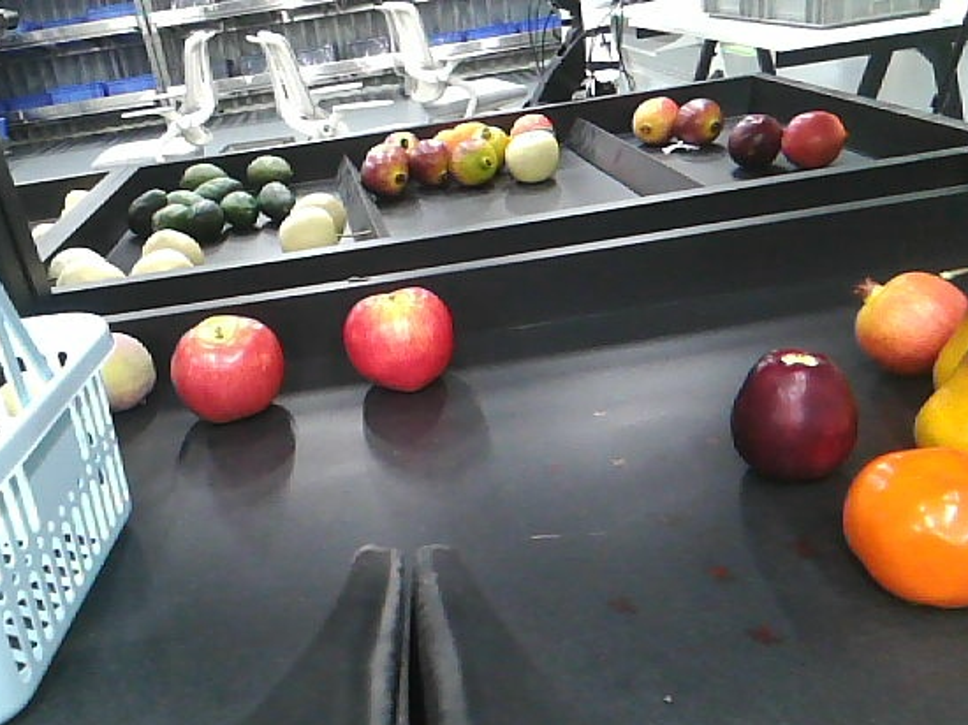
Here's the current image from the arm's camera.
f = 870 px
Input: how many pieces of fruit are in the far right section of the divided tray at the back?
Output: there are four pieces of fruit in that section.
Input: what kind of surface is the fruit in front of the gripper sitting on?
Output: it's sitting on a smooth, dark surface that looks black.
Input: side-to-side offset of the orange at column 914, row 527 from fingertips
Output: right: 264mm
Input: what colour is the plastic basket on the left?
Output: light blue
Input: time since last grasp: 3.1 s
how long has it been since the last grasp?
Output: it's been 3.1 seconds since the last grasp.
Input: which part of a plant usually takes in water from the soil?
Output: the roots
